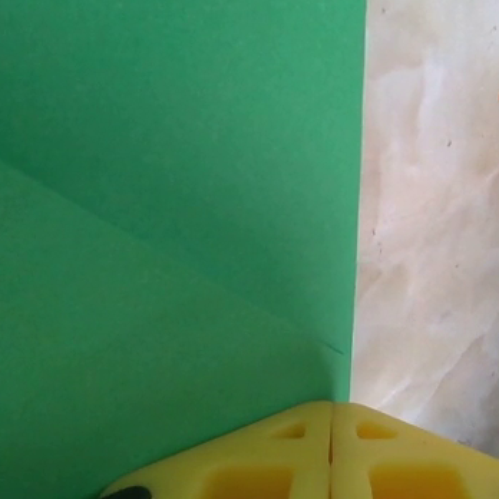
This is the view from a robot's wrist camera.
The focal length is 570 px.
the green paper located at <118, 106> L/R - left
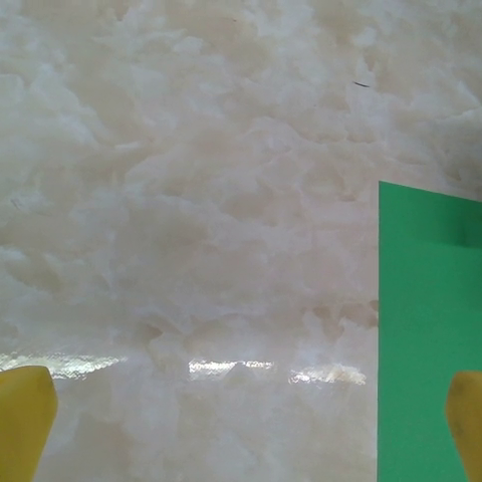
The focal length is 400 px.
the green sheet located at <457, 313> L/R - right
